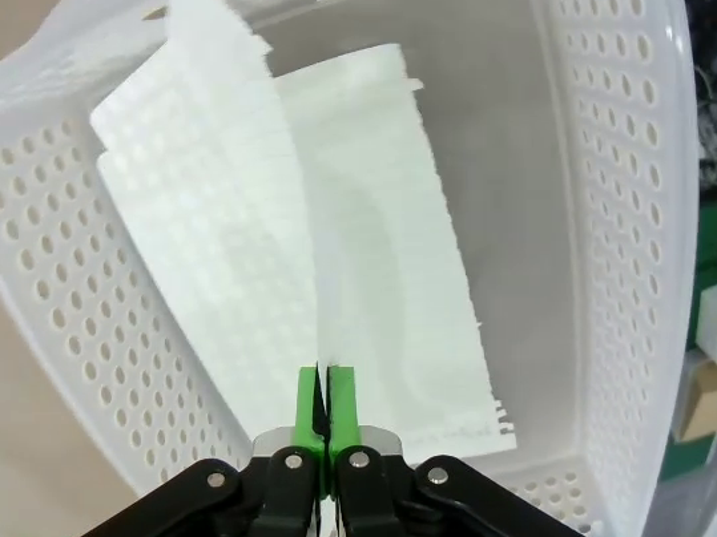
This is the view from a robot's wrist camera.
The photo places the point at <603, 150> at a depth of 14.9 cm.
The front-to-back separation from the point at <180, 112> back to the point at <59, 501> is 14.7 cm.
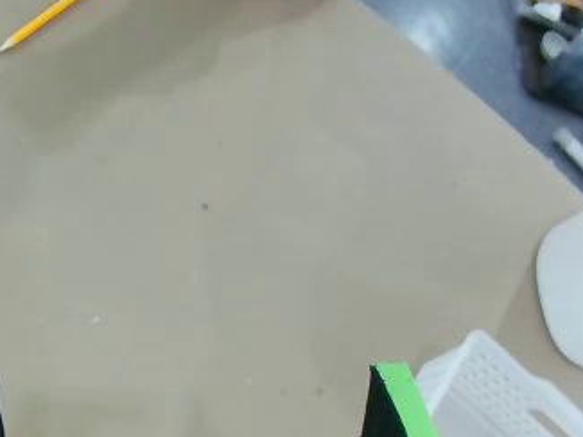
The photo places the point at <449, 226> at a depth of 52.2 cm.
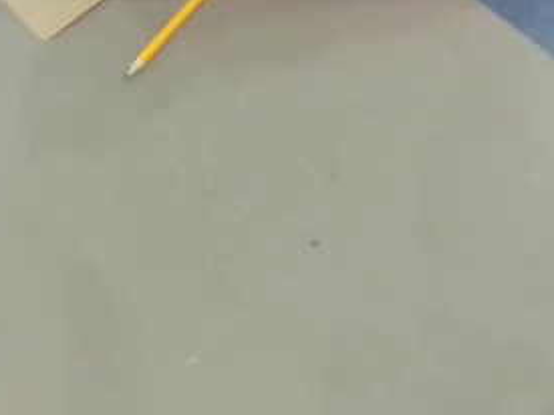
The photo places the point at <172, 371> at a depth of 45.4 cm.
